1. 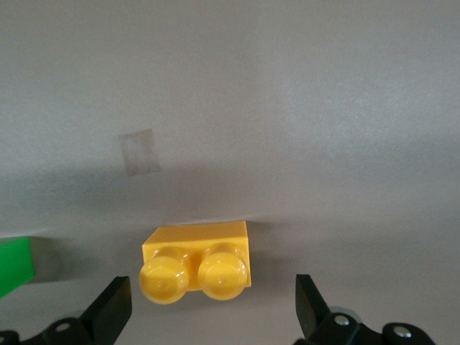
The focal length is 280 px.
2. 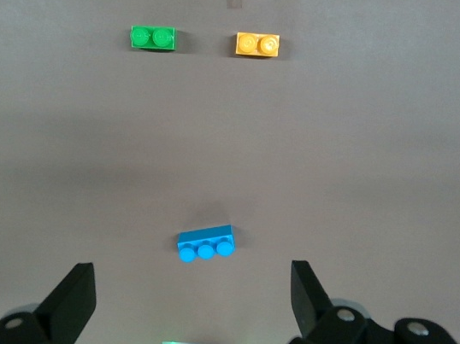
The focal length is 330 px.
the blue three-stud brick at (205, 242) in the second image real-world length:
9.8cm.
